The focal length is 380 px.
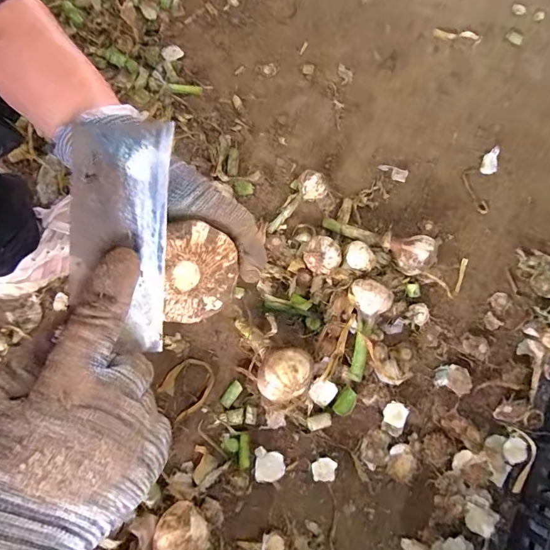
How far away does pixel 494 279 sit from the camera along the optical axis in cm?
50.1

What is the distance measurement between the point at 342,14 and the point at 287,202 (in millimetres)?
361

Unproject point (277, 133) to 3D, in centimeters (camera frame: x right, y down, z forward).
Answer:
(0.3, -21.6, 55.7)

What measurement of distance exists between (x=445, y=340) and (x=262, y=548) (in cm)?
31.6

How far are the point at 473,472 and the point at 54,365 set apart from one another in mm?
449

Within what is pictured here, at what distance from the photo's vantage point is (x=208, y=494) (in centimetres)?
43.6

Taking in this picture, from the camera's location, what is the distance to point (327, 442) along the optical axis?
0.45 meters

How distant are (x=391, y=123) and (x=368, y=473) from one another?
47.7cm

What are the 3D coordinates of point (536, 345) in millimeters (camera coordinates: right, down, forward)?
(318, 84, 465)

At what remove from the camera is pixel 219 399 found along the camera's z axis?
46.8 centimetres

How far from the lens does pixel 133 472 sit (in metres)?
0.19

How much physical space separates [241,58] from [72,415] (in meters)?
0.58

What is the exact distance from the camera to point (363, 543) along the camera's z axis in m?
0.43

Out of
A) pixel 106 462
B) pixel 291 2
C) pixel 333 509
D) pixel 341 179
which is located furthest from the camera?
pixel 291 2

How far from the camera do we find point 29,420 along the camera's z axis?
163mm

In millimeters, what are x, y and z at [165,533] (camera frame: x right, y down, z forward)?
(-106, 251, 376)

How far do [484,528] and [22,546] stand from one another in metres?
0.45

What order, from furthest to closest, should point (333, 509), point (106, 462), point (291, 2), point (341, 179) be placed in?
point (291, 2)
point (341, 179)
point (333, 509)
point (106, 462)

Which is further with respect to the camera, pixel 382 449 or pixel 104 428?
pixel 382 449

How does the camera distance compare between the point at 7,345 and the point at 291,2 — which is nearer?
the point at 7,345

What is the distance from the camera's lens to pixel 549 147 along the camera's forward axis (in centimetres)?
54.9

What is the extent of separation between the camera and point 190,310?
8.84 inches

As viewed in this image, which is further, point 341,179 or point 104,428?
point 341,179
